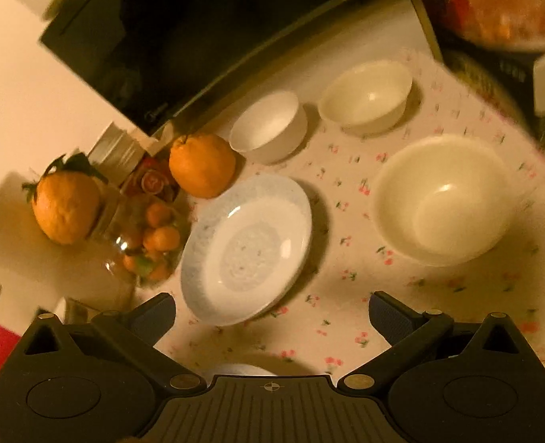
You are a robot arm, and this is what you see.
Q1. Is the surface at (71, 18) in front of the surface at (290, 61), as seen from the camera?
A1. Yes

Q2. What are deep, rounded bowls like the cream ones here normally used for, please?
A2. Holding or serving food

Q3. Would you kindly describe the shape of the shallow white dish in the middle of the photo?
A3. Oval

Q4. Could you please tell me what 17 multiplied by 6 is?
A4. 17 multiplied by 6 is 102.

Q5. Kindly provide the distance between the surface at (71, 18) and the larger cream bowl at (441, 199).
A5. ~47.2 cm

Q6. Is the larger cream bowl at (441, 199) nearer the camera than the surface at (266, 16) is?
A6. Yes

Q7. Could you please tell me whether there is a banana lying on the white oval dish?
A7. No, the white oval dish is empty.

